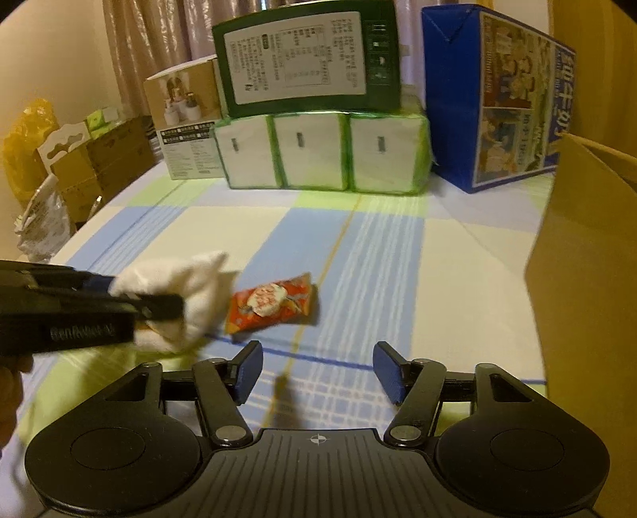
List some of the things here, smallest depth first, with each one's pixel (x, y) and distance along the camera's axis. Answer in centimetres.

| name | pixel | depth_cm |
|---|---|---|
| red snack packet | [266, 305] | 20.1 |
| dark green box | [336, 55] | 23.6 |
| blue milk carton box | [499, 89] | 23.7 |
| white brown product box | [184, 103] | 33.6 |
| brown cardboard box | [104, 166] | 83.7 |

